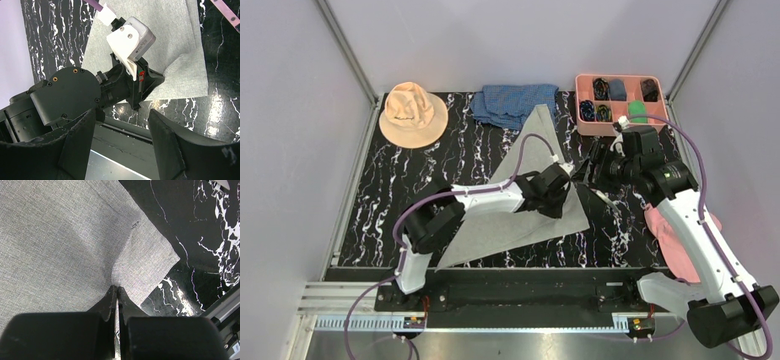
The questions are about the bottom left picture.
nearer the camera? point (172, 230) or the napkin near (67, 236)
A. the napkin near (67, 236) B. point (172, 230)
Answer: A. the napkin near (67, 236)
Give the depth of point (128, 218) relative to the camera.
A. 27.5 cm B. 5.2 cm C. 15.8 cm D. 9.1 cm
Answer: C. 15.8 cm
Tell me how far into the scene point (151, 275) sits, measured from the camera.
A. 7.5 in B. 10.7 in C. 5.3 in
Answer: A. 7.5 in
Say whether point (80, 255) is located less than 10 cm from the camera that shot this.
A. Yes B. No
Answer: B. No
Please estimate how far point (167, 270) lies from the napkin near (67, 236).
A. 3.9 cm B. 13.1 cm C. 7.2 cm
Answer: B. 13.1 cm
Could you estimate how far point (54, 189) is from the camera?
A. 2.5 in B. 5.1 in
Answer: B. 5.1 in
